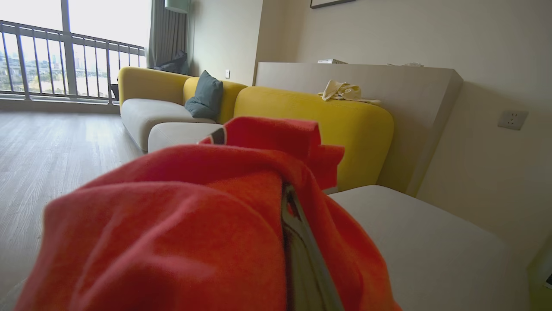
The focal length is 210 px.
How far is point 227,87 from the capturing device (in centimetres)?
159.4

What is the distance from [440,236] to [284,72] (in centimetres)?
135.1

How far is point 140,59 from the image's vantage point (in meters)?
2.885

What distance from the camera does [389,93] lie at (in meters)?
1.014

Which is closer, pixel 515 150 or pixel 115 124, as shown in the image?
pixel 515 150

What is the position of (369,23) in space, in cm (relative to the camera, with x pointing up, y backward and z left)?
(83.3, -133.5, -58.8)

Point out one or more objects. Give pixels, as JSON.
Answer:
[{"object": "red garment", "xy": [180, 216]}]

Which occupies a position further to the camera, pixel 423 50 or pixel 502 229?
pixel 423 50

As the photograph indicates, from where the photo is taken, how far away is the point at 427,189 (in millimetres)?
1110

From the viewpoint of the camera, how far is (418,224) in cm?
60.2

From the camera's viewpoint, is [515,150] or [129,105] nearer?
[515,150]

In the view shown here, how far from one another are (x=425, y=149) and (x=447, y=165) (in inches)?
8.16

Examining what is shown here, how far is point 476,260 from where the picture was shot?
483 millimetres

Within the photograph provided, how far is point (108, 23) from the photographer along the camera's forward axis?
2.561 meters

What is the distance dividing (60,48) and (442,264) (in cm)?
376.9

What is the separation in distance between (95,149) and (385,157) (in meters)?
1.959

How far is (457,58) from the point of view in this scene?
1.003 meters

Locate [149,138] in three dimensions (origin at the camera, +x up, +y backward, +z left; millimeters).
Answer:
(103, -1304, 773)
